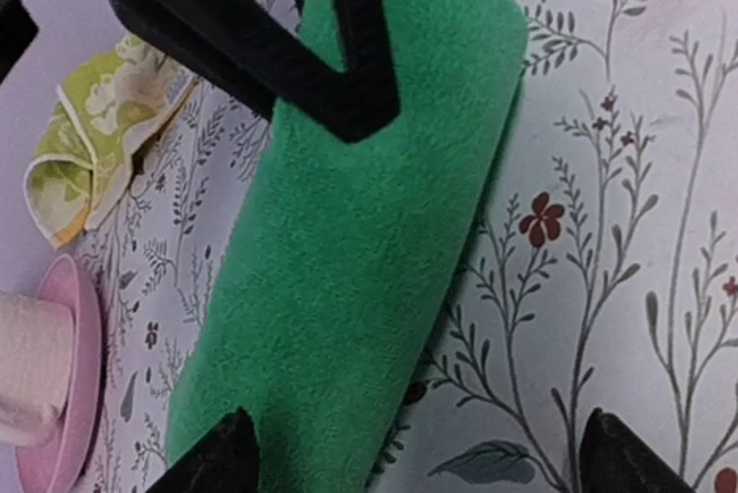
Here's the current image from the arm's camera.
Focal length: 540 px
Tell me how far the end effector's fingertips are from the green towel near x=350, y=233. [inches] Distance is 1.9in.
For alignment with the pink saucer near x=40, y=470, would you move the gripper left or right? Should be left.
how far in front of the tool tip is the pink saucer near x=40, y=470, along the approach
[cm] Something like 10.9cm.
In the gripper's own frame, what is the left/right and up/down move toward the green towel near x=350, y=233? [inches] You'd move 0.6in left and 0.9in up.
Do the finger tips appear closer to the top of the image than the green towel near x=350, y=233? No.
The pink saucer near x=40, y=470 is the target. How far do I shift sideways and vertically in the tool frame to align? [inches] It's 11.5in left and 9.9in down in the gripper's frame.
